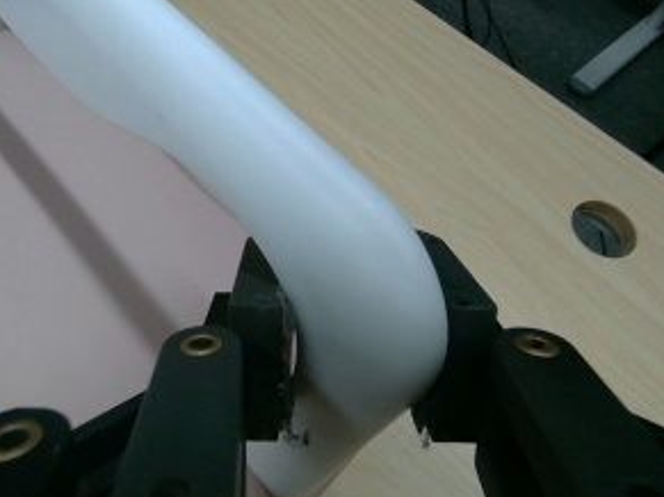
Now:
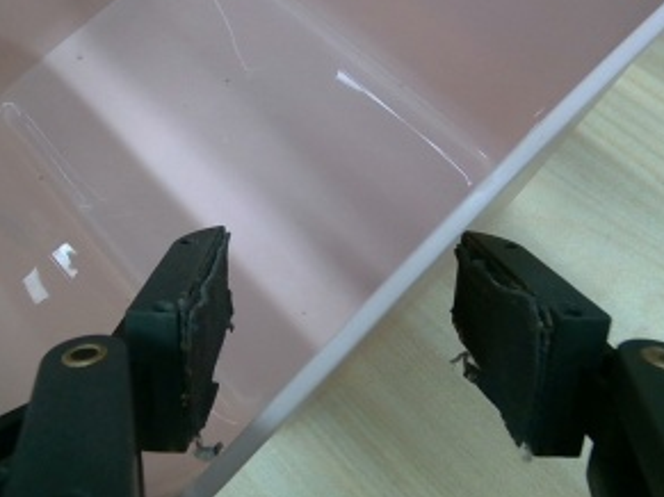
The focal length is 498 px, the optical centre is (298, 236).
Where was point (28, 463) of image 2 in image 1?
on the gripper
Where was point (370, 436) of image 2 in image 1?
out of view
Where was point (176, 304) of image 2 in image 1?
on the gripper
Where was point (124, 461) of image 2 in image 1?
on the gripper
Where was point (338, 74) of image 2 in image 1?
hidden
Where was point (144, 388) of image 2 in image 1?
on the gripper
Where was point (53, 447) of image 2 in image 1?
on the gripper
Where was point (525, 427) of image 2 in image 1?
on the gripper
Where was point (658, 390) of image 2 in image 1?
on the gripper
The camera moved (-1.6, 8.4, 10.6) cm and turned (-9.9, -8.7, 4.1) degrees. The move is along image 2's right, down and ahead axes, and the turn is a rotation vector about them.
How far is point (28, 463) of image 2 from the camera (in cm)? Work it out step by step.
Same point in image 1: it moves with the camera, so can't triangulate
Depth by eye ≈ 5.1 cm
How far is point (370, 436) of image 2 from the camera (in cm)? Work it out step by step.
Same point in image 1: out of view, so can't triangulate
Depth by eye ≈ 17.7 cm
